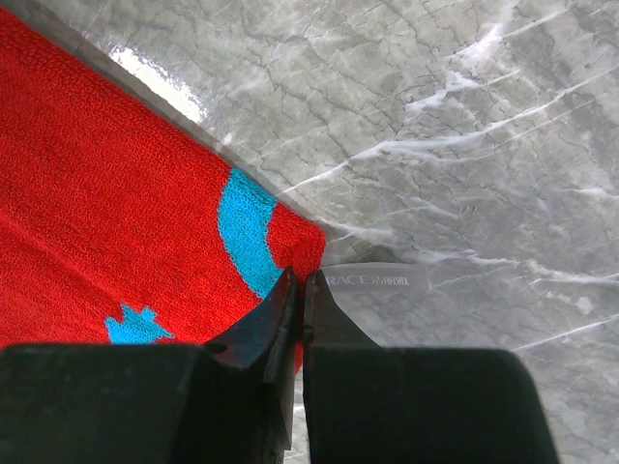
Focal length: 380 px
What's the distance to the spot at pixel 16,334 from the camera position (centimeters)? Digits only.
16.9
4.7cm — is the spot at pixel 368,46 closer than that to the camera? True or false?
false
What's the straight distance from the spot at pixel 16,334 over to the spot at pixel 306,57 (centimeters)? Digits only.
17.3
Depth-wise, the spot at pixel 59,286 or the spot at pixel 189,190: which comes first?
spot at pixel 189,190
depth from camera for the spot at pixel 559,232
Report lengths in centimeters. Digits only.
13.9
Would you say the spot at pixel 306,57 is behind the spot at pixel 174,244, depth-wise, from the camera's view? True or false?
false
